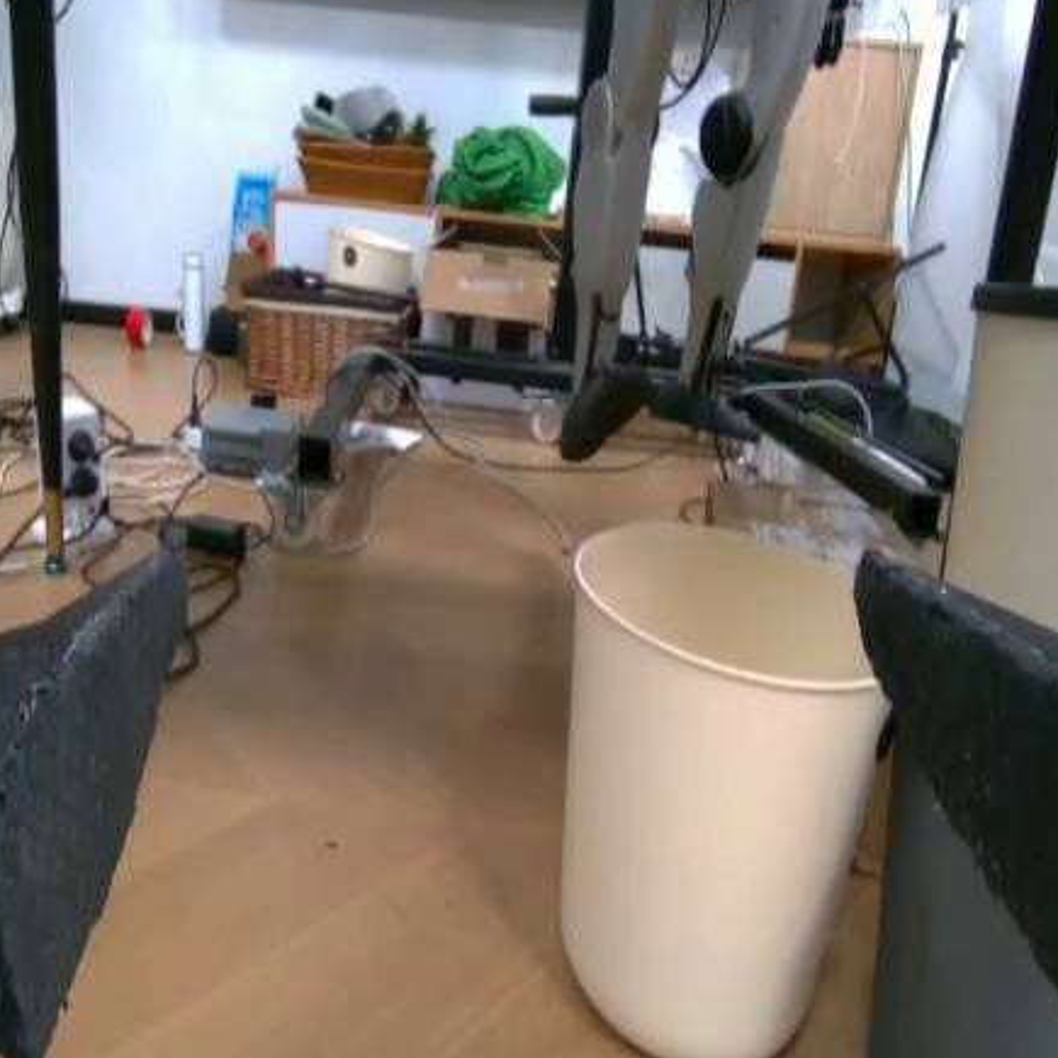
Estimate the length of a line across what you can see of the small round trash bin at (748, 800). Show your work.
Real span ≈ 18.9 cm
Edges: (568, 791), (865, 806)
Span in pixels = √((865 − 568)² + (806 − 791)²) = 297 px
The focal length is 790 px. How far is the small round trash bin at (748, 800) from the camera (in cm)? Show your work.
Depth = focal length × real span ÷ span in pixels = 790 × 18.9 ÷ 297 = 50.3 cm
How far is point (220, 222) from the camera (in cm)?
256.3
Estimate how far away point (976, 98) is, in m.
1.91
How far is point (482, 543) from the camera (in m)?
1.37
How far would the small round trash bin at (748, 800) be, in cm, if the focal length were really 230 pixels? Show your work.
Depth = focal length × real span ÷ span in pixels = 230 × 18.9 ÷ 297 = 14.6 cm
